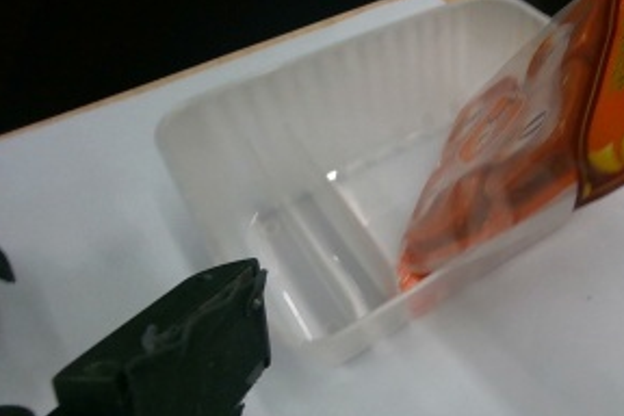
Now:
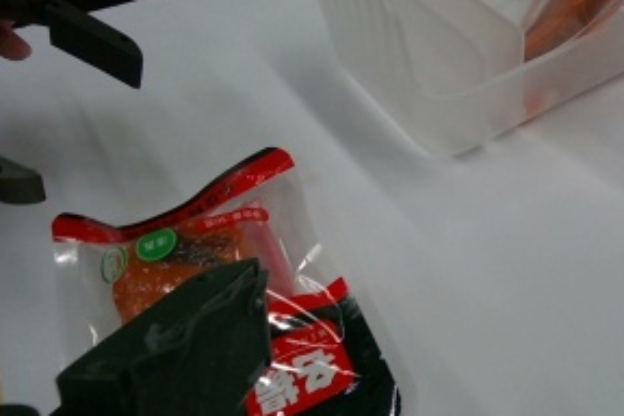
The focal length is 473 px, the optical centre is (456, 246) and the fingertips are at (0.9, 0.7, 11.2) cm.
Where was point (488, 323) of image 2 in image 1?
out of view
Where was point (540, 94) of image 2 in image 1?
[430, 297]
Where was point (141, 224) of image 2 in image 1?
out of view
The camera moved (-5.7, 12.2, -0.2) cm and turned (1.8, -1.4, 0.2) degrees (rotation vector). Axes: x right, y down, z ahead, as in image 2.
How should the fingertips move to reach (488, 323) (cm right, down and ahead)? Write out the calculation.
In image 1: out of view, so can't triangulate
Estimated depth ≈ 20.9 cm
Right of the camera = (x - centre x) * depth / focal length = (488 - 456) * 20.9 / 473 = 1.4 cm
Down from the camera = (y - centre y) * depth / focal length = (323 - 246) * 20.9 / 473 = 3.4 cm
Offset = (right, down, depth) - fingertips = (1.4, 3.4, 20.9) - (0.9, 0.7, 11.2) = (0.5, 2.7, 9.7) cm
Is that point where the fingertips would close? no
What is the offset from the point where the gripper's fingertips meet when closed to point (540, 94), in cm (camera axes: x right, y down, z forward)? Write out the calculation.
In image 1: (430, 297)
Lens distortion: small
With the camera's turn undone = (430, 297) rotated by (-1.8, 1.4, -0.2) degrees = (442, 312)
Shift in y = 312 - 94 = 218 px
Pixels from centre = 312 - 246 = 66 px
Depth = (focal length * move down - pixels from centre * move ahead) / shift = (473 * 12.2 - 66 * (-0.2)) / 218 = (5770.6 - (-13.2)) / 218 = 5783.8 / 218 = 26.5 cm
Right of the camera = (x - centre x) * depth / focal length = (540 - 456) * 26.5 / 473 = 4.7 cm
Down from the camera = (y - centre y) * depth / focal length = (94 - 246) * 26.5 / 473 = -8.5 cm
Offset = (right, down, depth) - fingertips = (4.7, -8.5, 26.5) - (0.9, 0.7, 11.2) = (3.8, -9.2, 15.3) cm
Is that point where the fingertips would close? no
